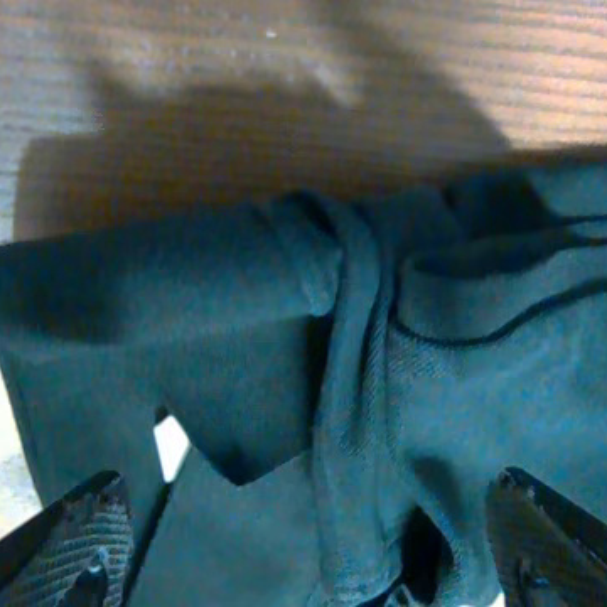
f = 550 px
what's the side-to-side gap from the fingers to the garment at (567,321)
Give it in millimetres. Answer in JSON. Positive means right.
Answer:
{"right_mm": 69}
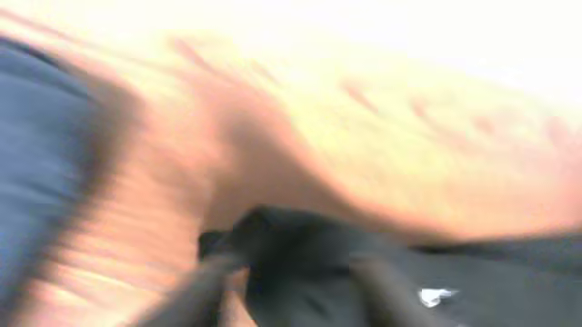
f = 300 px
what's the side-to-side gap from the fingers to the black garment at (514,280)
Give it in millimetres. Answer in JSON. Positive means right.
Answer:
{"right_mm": 236}
